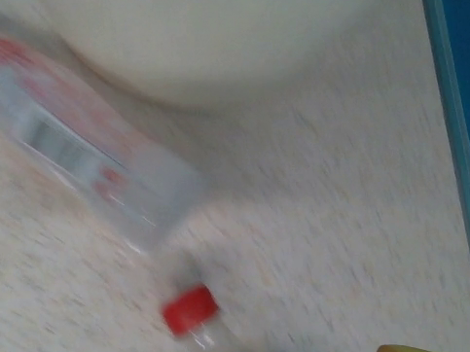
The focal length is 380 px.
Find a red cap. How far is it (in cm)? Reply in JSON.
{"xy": [193, 308], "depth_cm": 20.6}
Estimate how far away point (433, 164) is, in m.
0.281
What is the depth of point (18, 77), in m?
0.193
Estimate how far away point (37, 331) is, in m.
0.222
